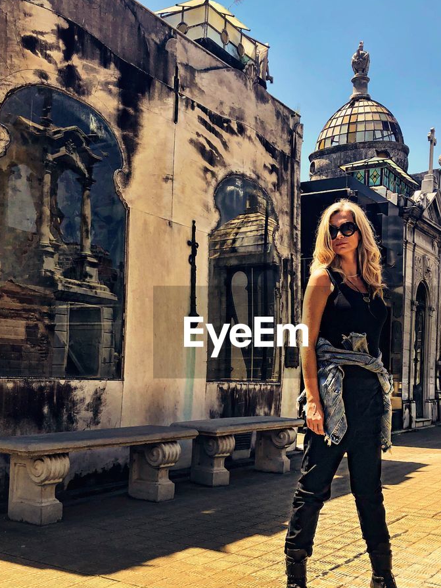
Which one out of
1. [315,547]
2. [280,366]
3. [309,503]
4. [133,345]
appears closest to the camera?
[309,503]

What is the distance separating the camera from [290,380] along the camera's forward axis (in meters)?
11.4

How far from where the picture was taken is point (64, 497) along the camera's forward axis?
6924 mm

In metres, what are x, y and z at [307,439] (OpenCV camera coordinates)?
(0.50, 0.83, 3.76)

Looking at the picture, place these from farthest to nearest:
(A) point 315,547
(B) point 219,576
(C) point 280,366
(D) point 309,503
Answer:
(C) point 280,366, (A) point 315,547, (B) point 219,576, (D) point 309,503

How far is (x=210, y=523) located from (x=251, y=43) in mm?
8277

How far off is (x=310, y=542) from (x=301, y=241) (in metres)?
11.8

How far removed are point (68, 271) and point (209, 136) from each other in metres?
3.32

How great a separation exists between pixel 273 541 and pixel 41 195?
425cm

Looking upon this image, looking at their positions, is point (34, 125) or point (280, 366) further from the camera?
point (280, 366)

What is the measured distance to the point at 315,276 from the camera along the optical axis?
3776 mm

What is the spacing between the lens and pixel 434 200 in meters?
19.1

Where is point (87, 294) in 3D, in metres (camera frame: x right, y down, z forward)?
(-1.49, 0.00, 7.60)

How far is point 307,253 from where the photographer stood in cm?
1466

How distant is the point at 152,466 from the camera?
6972 millimetres

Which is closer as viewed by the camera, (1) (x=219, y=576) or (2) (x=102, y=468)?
(1) (x=219, y=576)

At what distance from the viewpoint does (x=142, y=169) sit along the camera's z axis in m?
8.35

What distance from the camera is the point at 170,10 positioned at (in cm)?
1070

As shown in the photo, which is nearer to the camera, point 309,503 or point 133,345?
point 309,503

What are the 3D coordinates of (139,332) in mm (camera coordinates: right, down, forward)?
(-976, 460, 8104)

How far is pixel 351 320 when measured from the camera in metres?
3.75

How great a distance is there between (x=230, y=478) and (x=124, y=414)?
1749 mm

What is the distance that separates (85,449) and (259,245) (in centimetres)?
573
